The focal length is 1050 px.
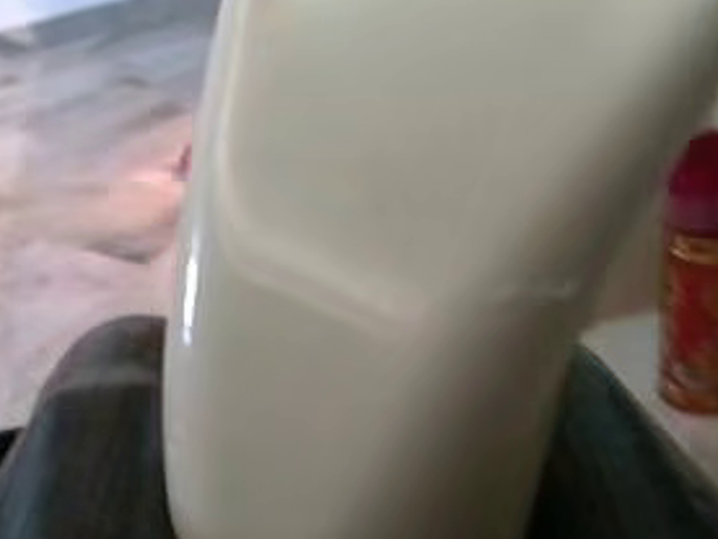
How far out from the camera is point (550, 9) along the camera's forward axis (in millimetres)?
76

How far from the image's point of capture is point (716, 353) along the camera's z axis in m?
1.172

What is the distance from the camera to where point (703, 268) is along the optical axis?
1.127m

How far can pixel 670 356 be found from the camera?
121.2 centimetres
